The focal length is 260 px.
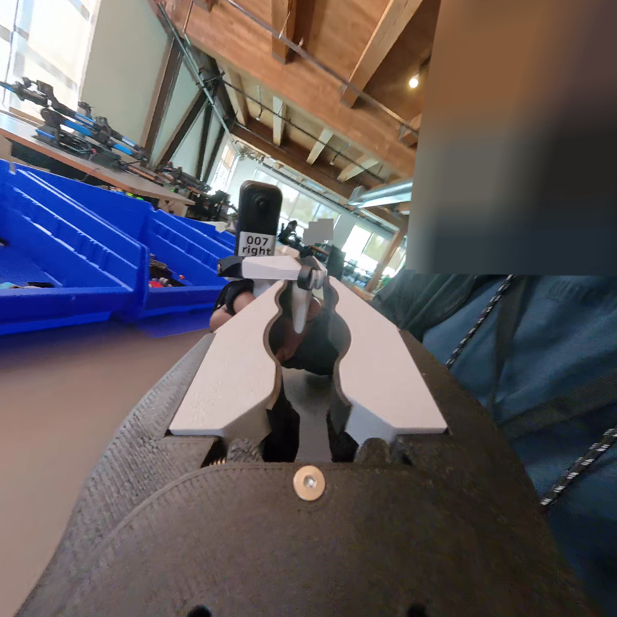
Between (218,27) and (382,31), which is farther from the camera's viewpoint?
(218,27)

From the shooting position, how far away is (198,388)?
74 millimetres

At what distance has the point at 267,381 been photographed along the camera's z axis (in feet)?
0.249

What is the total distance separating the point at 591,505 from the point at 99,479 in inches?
10.01

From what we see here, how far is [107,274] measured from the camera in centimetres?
31.1

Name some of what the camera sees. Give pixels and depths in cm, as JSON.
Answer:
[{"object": "grey table", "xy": [67, 400], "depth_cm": 20.7}]

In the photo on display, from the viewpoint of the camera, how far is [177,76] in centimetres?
444.1

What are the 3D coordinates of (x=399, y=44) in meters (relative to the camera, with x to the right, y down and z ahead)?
(1.094, -3.182, 3.121)

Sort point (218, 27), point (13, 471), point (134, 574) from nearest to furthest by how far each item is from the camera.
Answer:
point (134, 574) < point (13, 471) < point (218, 27)

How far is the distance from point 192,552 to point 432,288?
34.5 cm

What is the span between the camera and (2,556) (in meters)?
0.124

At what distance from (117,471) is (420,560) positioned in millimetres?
61

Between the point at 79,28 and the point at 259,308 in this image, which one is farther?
the point at 79,28

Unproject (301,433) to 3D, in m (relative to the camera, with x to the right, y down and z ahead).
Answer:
(-0.008, 0.143, 0.297)

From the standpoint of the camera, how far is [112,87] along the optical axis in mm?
3494

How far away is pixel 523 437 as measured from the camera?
20.2 centimetres

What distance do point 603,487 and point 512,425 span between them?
5.5 cm

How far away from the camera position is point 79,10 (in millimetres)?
2725
